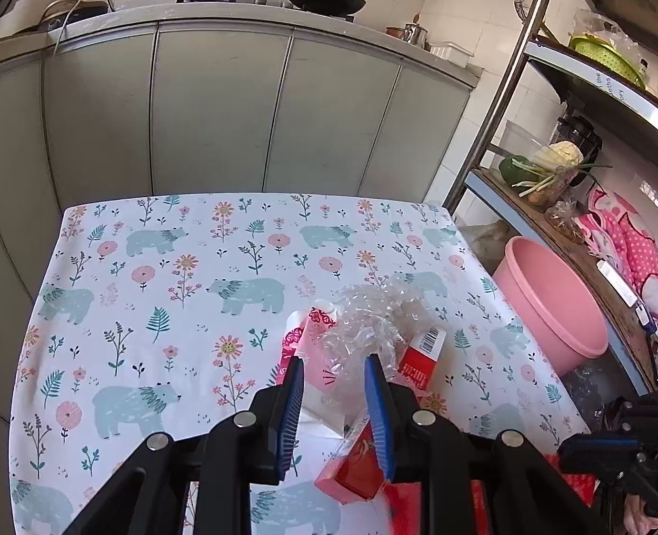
> Verify: the spot at pixel (x=266, y=511) has smaller depth from the camera than the spot at pixel (x=146, y=74). Reply YES or NO.
YES
> What depth does the camera see the spot at pixel (x=346, y=476) at (m)? Just the number.
0.117
> Give me the range from the camera to the spot at pixel (x=101, y=273). (Unit: m) Just the number.
0.211
> Which sits in front relative to the camera, the spot at pixel (x=320, y=237) or the spot at pixel (x=122, y=261)?
spot at pixel (x=122, y=261)
